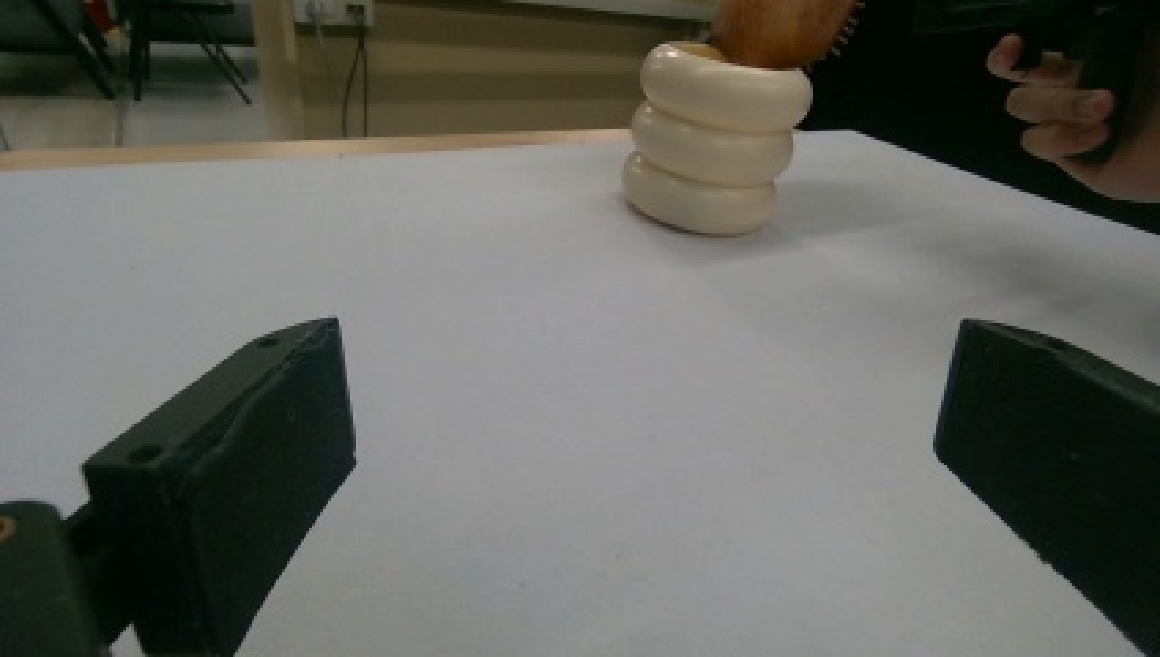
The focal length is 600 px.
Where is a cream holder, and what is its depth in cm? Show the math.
Position in the image: (723, 110)
Endpoints: (685, 229), (732, 63)
Span in the image = √((732 - 685)² + (229 - 63)²) = 173 px
Real span ≈ 9.6 cm
Depth = focal length × real span / span in the image = 600 × 9.6 / 173 = 33.3 cm
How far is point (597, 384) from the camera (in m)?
0.24
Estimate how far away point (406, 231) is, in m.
0.33
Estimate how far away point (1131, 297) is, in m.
0.39
